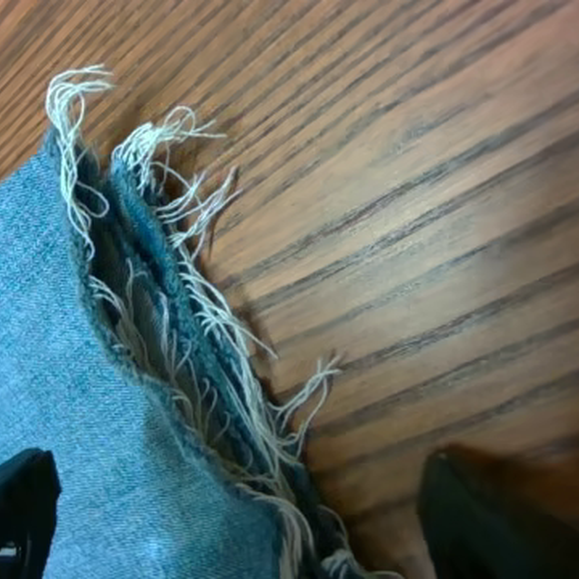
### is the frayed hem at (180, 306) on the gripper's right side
No

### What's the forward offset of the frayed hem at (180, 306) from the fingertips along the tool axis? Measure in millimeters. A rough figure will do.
33 millimetres

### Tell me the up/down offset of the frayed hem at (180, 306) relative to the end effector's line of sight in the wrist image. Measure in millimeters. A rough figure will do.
Up: 19 millimetres

